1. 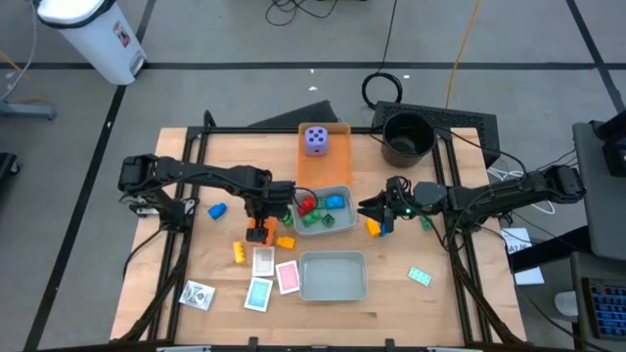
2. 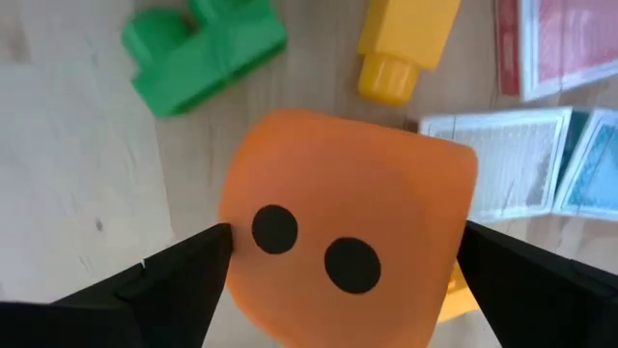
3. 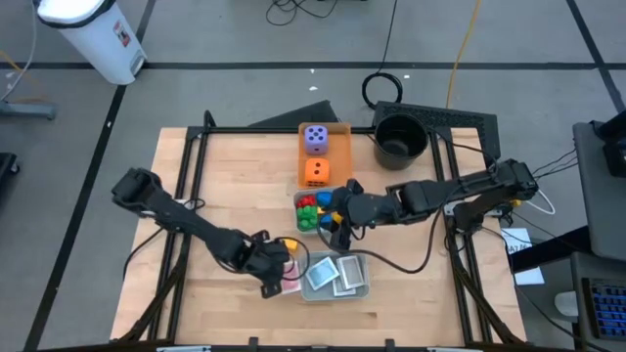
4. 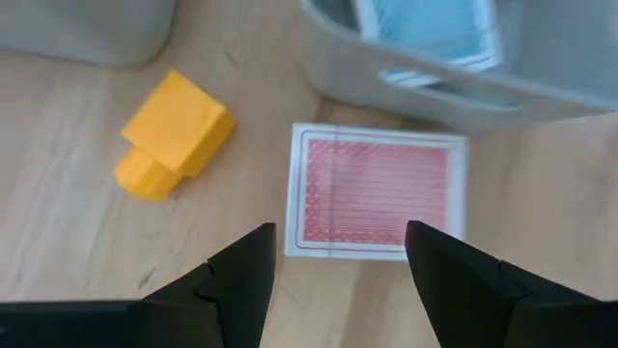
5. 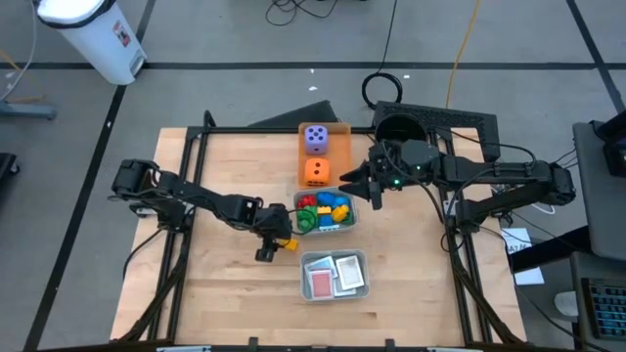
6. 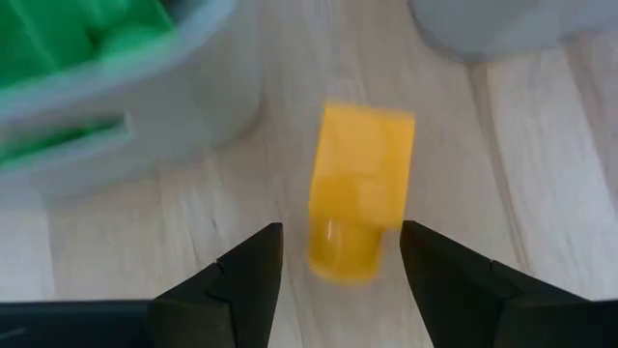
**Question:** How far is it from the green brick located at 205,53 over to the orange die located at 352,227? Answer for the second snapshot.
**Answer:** I'd say 8.4cm.

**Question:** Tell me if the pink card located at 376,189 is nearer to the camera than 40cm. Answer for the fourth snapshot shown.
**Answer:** Yep.

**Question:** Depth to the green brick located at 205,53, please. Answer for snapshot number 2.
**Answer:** The camera is 11.7cm from the green brick located at 205,53.

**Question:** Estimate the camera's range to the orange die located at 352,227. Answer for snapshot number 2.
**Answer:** About 9.2cm from the camera.

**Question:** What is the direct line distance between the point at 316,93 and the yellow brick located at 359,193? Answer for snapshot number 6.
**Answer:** My estimate is 5.8cm.

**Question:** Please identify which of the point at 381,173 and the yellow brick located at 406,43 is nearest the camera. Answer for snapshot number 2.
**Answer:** Pretty sure it's the point at 381,173.

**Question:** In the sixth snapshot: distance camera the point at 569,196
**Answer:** Around 13.0cm.

